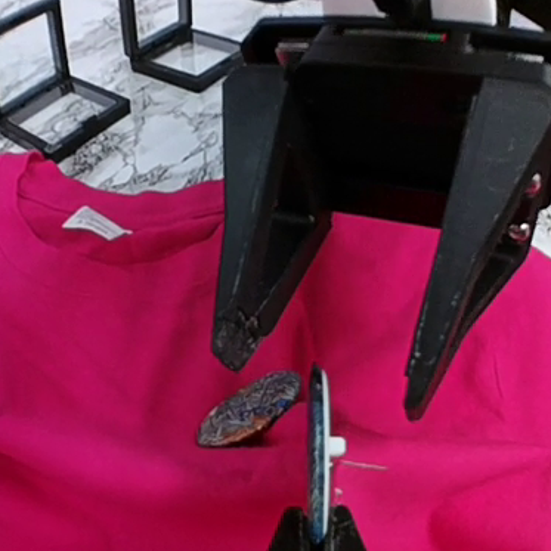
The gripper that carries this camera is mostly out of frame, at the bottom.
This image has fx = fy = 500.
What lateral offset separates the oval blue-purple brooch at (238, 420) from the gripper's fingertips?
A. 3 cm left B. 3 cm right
A
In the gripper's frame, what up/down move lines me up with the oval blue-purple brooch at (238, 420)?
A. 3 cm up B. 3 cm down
B
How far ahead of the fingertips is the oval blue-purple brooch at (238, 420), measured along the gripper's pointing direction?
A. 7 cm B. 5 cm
A
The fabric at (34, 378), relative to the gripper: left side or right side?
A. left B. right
A
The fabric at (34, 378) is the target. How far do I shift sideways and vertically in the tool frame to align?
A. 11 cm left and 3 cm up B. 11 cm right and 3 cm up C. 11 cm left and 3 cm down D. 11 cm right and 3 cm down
C
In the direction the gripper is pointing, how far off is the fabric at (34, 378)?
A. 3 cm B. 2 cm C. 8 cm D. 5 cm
C
